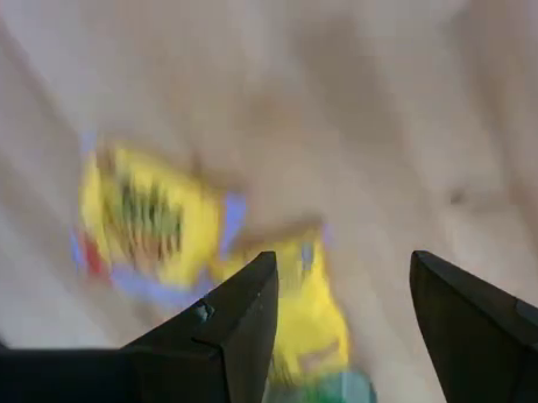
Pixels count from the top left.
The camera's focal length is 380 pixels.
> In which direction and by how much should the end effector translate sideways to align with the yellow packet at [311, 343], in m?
0.014 m to the left
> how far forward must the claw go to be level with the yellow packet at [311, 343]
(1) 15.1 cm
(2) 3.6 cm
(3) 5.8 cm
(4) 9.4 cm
3
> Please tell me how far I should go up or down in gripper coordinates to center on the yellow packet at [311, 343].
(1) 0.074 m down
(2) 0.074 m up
1
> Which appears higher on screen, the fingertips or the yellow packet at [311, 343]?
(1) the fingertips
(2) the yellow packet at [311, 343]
1
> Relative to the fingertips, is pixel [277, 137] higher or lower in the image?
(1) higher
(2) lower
1
